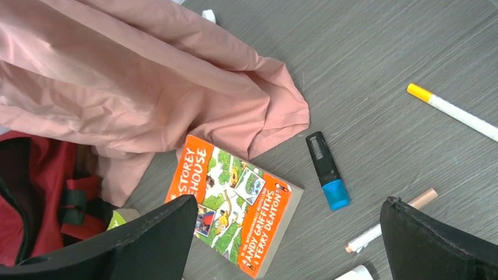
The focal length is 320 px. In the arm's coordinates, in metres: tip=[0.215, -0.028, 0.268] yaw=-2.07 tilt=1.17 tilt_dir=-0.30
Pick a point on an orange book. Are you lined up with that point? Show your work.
Orange book: pixel (235, 205)
Where the gripper would land, going straight down: (382, 227)
Error right in the picture ≈ -0.192 m
Error up in the picture ≈ 0.034 m
Picture right, in the arm's axes = (cos(yaw), sin(yaw)) = (cos(-2.07), sin(-2.07)) = (-0.479, -0.878)
Picture up, in the arm's axes = (-sin(yaw), cos(yaw)) = (0.878, -0.479)
Move = error right × picture right + error up × picture up = -0.192 × (-0.479, -0.878) + 0.034 × (0.878, -0.479) = (0.122, 0.152) m
Target = tip + move = (0.215, -0.028) + (0.122, 0.152) = (0.337, 0.124) m
Distance to move = √(0.122² + 0.152²) = 0.195 m
Lined up (within 0.02 m)? 0.195 ≥ 0.02, so no
